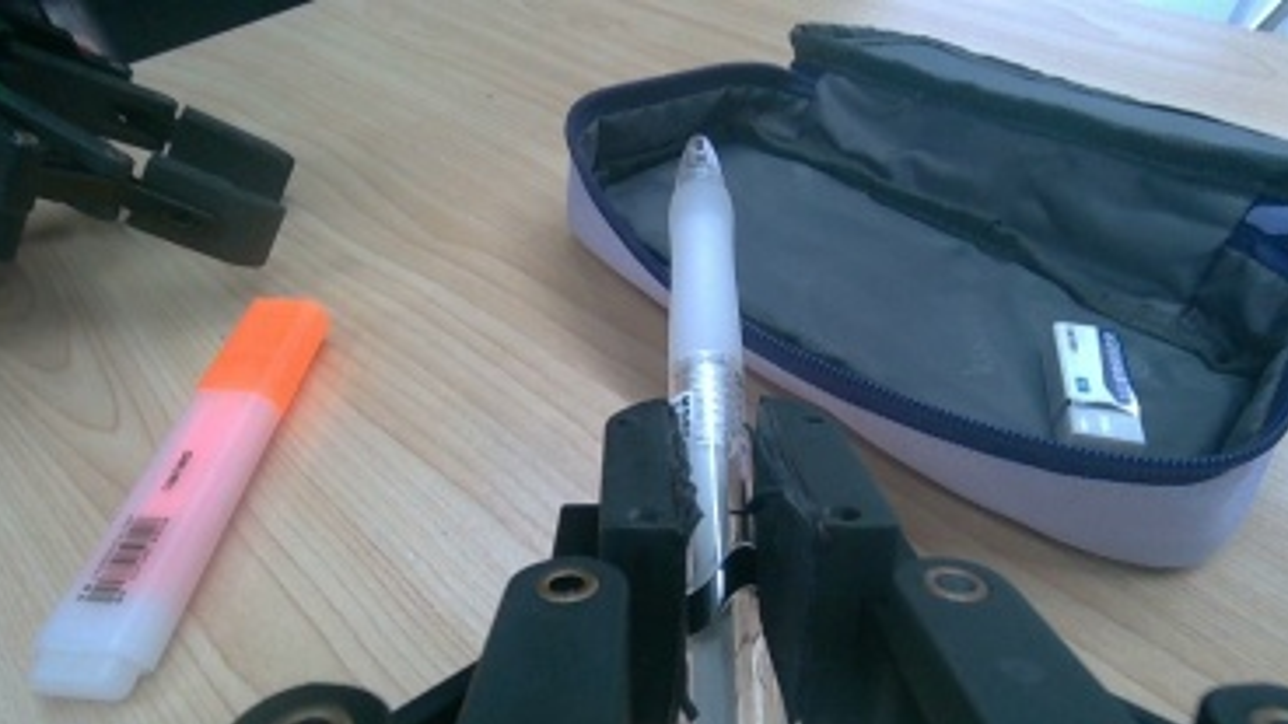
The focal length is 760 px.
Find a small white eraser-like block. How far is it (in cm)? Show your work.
Position in the image: (1097, 407)
Opposite edges: (1055, 386), (1132, 386)
Span in the image = 1132 - 1055 = 77 px
Physical span ≈ 2.0 cm
Distance from the camera = focal length × physical span / span in the image = 760 × 2.0 / 77 = 19.7 cm
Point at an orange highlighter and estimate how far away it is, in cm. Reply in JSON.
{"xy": [106, 634], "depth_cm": 16.3}
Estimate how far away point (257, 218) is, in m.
0.246
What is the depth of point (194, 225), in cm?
24.0
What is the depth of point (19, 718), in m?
0.166
